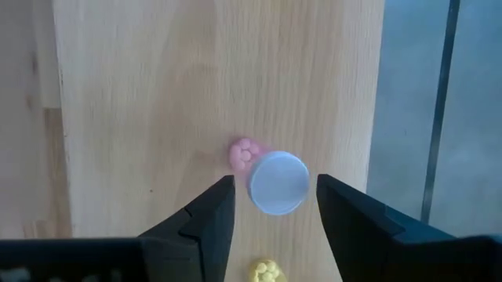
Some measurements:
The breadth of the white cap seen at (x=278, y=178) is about 0.026 m.
